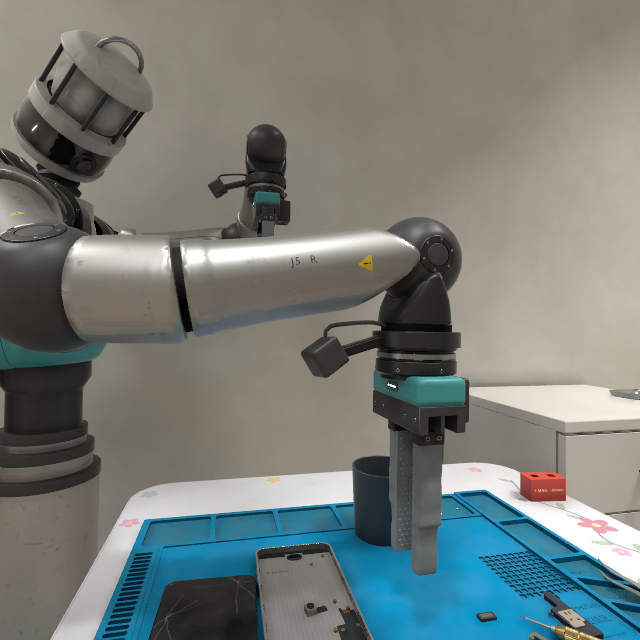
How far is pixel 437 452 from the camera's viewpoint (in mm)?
312

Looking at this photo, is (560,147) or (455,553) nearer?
(455,553)

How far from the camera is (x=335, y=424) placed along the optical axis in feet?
3.572

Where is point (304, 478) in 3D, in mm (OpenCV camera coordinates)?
(-24, 246, 649)

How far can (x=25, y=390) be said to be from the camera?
602mm

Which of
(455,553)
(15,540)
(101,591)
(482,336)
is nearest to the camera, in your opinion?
(101,591)

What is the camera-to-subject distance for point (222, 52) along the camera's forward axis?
3.416 feet

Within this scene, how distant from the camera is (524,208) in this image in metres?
1.225

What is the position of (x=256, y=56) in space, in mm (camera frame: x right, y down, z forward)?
(-161, -668, 1060)

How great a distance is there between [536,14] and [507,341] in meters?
0.979

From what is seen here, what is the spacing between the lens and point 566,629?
0.310 metres

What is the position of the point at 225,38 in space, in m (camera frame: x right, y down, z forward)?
(-0.236, -0.703, 1.043)

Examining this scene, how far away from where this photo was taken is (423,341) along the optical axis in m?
0.303

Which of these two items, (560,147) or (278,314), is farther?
(560,147)

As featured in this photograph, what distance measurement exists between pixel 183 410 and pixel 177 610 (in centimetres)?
71.4

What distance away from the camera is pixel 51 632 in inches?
23.39

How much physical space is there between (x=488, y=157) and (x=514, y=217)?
0.618 ft

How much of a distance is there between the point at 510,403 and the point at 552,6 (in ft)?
3.979

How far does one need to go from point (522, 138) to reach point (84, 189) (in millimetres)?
1192

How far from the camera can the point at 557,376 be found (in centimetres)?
124.0

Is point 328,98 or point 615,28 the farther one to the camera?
point 615,28

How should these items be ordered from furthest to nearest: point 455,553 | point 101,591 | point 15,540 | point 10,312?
point 15,540 → point 455,553 → point 101,591 → point 10,312

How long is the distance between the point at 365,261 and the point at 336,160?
892mm
